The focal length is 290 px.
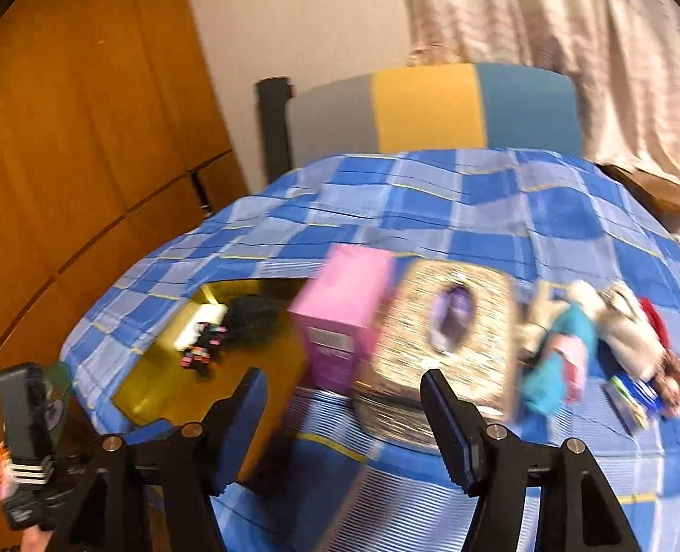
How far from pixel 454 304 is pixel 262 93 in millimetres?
1323

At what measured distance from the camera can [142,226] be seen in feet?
3.275

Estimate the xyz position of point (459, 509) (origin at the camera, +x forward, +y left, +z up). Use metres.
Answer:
(0.167, -0.099, -0.189)

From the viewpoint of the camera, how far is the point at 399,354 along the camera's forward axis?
0.207 meters

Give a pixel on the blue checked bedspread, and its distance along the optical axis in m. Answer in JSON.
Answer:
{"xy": [488, 210], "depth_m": 0.604}

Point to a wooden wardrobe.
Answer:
(75, 152)

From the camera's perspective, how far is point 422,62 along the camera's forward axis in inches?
36.34

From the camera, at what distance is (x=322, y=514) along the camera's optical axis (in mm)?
186

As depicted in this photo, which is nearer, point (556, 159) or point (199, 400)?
point (199, 400)

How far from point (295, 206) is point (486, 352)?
659 mm

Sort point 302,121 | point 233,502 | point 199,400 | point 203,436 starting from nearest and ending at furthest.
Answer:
point 203,436
point 233,502
point 199,400
point 302,121

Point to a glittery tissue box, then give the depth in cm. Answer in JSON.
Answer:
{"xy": [445, 337], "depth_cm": 20.9}

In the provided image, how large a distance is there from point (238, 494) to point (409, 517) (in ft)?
0.553

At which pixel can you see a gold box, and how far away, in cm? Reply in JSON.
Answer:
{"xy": [165, 390], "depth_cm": 36.2}

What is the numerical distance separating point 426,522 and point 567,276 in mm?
408

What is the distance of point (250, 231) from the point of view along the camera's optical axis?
2.400ft

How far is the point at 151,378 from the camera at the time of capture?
365 millimetres

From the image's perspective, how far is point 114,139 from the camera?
805 mm

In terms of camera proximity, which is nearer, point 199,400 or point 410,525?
point 410,525

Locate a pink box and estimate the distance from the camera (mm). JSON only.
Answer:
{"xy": [340, 319], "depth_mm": 216}

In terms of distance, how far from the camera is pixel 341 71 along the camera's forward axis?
1077 mm

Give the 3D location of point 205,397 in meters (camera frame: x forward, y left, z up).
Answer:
(0.338, 0.182, -0.160)
